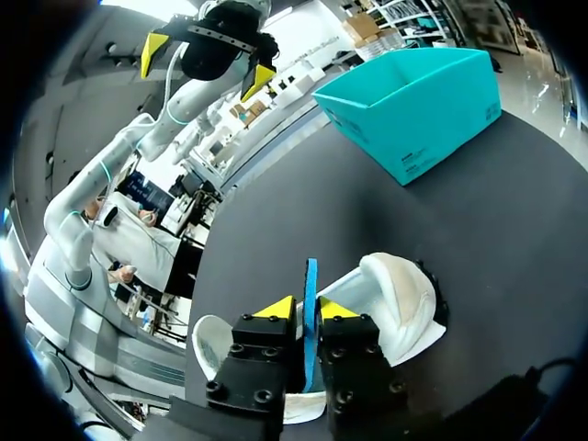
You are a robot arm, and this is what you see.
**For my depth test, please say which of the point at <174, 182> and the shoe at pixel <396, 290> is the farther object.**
the point at <174, 182>

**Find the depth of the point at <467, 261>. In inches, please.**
6.1 inches

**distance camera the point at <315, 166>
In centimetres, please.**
48.2 centimetres

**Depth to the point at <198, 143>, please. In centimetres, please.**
153.5 centimetres

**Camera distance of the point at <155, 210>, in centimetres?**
202.4 centimetres

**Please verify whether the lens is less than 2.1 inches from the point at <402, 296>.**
no

